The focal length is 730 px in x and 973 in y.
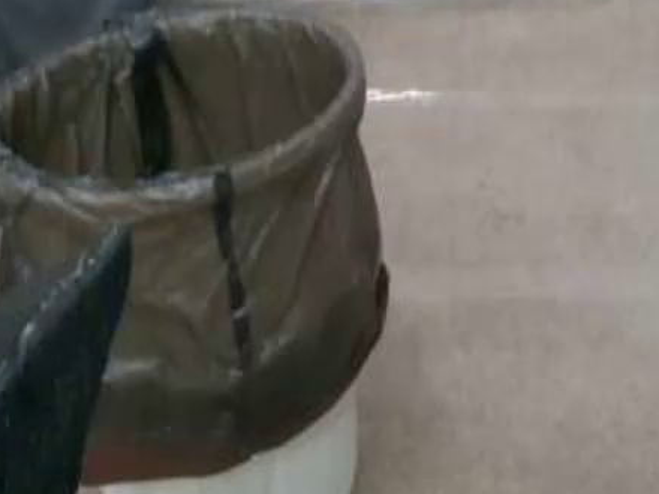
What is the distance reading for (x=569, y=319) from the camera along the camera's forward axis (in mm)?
682

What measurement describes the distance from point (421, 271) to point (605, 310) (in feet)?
0.609

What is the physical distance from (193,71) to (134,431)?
0.241 m

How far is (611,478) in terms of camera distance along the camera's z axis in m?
0.538

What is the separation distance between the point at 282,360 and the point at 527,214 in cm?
47.9

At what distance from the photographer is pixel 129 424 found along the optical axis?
0.417 meters

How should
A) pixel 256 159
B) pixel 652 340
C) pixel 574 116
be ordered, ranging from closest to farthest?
pixel 256 159
pixel 652 340
pixel 574 116

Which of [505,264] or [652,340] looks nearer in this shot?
[652,340]

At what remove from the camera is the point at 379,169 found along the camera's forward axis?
95.1cm

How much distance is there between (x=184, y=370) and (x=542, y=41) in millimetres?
974

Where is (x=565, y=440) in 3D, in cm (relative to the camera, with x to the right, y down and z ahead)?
(18.6, 11.4, 57.2)

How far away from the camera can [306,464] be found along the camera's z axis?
0.486 meters

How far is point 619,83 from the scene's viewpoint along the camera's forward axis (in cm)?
106.9

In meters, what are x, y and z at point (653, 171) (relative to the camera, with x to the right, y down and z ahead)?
(0.390, -0.068, 0.873)

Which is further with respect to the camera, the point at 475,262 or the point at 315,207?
the point at 475,262

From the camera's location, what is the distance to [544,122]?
100.2cm

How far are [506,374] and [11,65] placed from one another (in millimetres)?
641

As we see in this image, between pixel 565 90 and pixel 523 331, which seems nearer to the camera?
pixel 523 331

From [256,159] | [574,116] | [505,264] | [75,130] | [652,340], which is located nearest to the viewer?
[256,159]

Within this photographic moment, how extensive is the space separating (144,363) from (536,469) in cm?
30.9

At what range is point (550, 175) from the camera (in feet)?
2.912

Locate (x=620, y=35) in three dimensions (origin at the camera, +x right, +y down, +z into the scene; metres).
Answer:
(0.484, -0.263, 1.210)

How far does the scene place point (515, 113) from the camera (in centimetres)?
102.6
